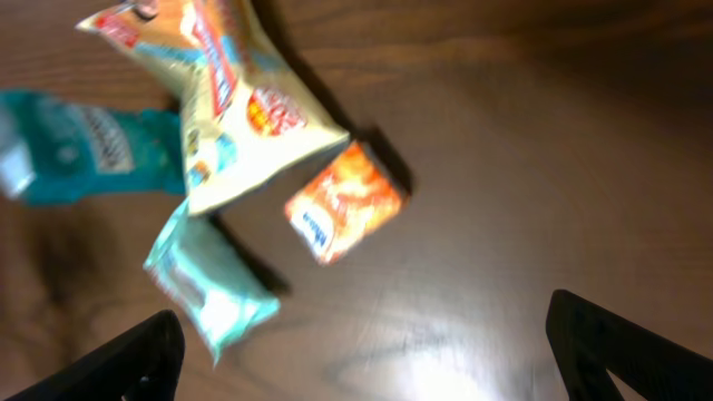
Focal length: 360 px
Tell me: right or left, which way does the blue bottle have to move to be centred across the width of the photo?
right
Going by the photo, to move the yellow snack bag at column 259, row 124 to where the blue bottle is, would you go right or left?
left
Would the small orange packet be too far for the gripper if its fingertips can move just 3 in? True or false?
true
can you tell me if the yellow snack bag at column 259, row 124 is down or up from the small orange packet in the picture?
up
